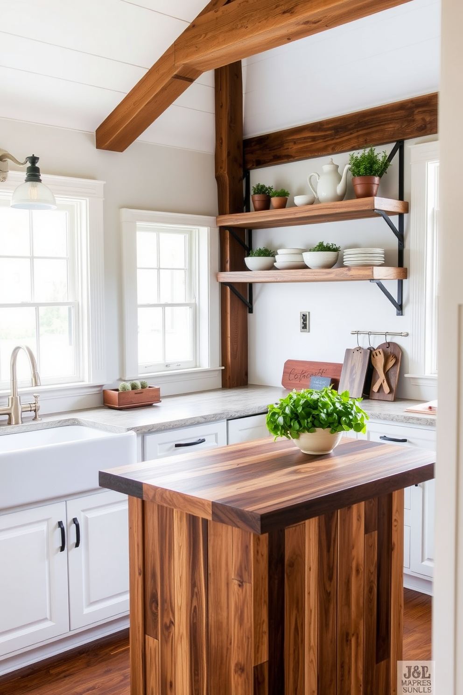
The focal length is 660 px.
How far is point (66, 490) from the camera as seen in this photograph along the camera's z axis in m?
2.86

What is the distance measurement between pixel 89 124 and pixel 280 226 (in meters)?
1.37

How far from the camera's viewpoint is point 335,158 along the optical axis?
4.02 meters

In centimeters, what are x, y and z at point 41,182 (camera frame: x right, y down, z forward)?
(-90, -78, 312)

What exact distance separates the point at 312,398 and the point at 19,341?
1.96m

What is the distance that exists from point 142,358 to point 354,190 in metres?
1.63

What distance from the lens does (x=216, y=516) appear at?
1.72m

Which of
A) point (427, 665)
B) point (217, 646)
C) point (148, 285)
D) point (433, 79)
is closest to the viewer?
point (217, 646)

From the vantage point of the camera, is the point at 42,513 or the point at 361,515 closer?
the point at 361,515

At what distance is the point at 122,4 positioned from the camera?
316cm

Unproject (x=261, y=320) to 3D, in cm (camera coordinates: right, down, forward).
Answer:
(21, -19, 454)

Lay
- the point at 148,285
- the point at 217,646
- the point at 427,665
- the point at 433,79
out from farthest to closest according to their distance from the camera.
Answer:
the point at 148,285
the point at 433,79
the point at 427,665
the point at 217,646

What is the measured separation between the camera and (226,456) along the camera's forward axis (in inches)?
89.0

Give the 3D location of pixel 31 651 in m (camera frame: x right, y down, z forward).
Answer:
(-0.85, 1.29, 2.80)

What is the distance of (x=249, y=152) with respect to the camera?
442 centimetres

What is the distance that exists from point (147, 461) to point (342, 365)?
2.07 m

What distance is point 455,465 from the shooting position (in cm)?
78

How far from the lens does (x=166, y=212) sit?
409cm

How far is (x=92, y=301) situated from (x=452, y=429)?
3162 millimetres

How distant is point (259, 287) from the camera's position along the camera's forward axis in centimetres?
453

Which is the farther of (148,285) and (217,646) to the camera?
(148,285)

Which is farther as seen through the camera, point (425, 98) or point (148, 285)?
point (148, 285)

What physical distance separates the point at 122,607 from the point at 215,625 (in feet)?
4.52
